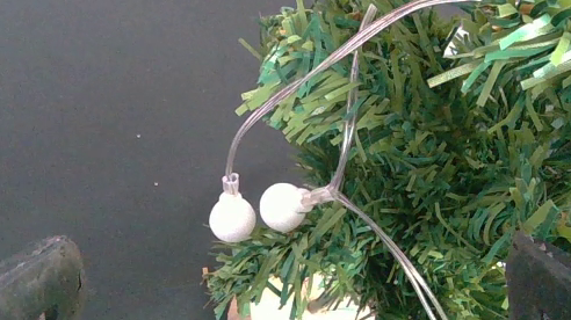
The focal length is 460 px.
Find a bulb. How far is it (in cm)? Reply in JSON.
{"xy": [231, 215], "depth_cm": 14.9}
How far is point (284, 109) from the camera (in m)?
0.128
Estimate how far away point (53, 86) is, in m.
0.382
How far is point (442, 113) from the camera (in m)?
0.154
